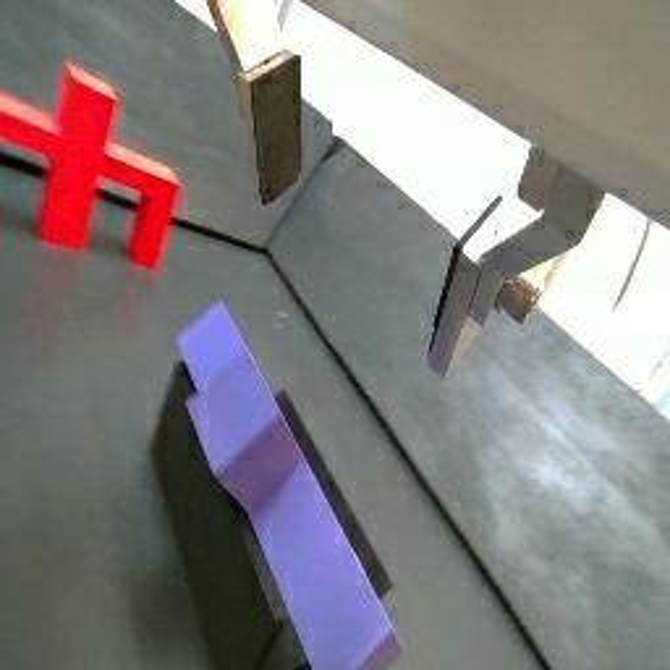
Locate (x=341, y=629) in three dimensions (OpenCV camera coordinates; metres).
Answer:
(0.005, 0.080, 0.149)

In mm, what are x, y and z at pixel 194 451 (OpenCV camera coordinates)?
(-65, 42, 202)

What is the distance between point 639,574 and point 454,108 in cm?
60.2

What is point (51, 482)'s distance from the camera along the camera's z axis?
0.637 ft

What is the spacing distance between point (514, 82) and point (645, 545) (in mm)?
364

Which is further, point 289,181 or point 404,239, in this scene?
point 404,239

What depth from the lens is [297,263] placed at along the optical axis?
1.803ft

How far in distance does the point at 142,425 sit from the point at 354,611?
0.161 meters

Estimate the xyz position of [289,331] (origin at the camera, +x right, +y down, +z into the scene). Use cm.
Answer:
(-4.2, -0.6, 45.3)

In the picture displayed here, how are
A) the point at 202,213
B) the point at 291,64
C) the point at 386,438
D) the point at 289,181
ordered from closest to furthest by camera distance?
1. the point at 291,64
2. the point at 289,181
3. the point at 386,438
4. the point at 202,213

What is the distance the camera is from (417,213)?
1.764 ft

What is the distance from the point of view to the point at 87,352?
10.49 inches

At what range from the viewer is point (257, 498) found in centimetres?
17.6

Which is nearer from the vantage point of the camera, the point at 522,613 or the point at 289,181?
the point at 289,181

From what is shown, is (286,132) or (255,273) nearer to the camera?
(286,132)

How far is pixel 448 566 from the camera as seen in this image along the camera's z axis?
315 mm

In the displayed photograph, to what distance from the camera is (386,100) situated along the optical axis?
2.589 feet

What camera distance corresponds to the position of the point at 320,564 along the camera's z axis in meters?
0.161

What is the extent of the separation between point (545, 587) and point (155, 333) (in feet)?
1.102

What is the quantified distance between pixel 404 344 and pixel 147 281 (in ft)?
0.859

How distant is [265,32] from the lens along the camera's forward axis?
13.6 cm

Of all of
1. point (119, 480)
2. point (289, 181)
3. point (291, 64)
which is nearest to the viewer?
point (291, 64)

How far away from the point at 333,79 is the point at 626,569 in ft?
2.607
